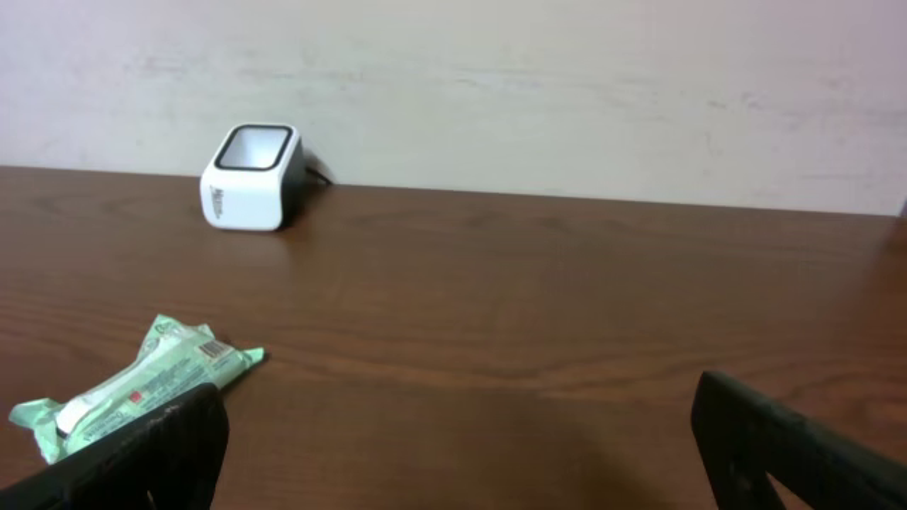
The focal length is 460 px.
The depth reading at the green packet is 29.3 centimeters.
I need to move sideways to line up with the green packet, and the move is 17.1 centimeters left.
